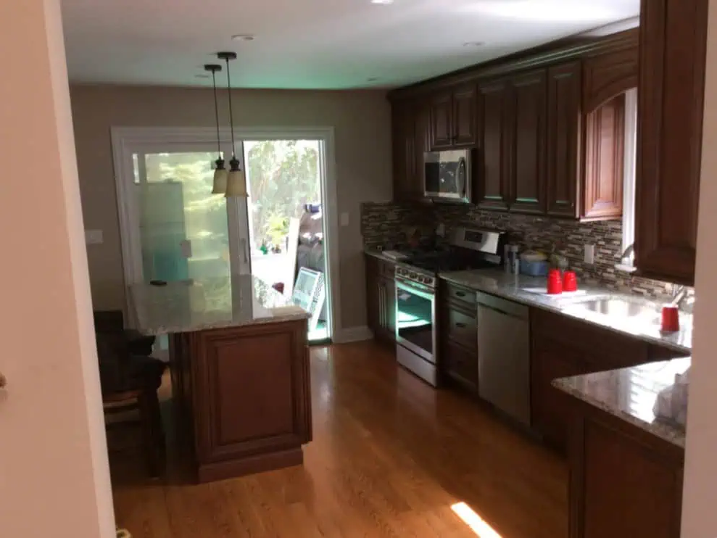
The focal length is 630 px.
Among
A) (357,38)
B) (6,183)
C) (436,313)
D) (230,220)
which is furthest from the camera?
(230,220)

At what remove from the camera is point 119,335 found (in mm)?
3890

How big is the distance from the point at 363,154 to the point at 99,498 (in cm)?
495

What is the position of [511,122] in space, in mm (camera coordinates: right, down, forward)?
(986, -946, 4051)

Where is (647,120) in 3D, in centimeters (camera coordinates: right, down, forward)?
(80, -41, 175)

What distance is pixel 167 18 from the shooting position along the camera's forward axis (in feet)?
9.17

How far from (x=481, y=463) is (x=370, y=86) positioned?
335 centimetres

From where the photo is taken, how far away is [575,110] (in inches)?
137

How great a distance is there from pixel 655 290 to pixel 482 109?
1720mm

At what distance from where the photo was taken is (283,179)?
6.92m

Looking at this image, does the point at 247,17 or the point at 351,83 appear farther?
the point at 351,83

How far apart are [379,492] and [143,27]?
254cm

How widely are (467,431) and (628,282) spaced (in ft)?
4.29

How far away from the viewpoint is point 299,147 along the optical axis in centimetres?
674

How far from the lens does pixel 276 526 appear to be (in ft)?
9.62

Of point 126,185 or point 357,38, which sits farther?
point 126,185

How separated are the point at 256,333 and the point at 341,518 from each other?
1016 millimetres

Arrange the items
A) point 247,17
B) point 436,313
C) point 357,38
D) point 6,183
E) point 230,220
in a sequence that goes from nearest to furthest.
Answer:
point 6,183 < point 247,17 < point 357,38 < point 436,313 < point 230,220

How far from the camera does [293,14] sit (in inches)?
109

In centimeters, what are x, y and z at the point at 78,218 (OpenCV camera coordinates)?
(-52, -9, 116)

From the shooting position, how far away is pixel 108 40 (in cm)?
321

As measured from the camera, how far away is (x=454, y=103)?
4707 mm
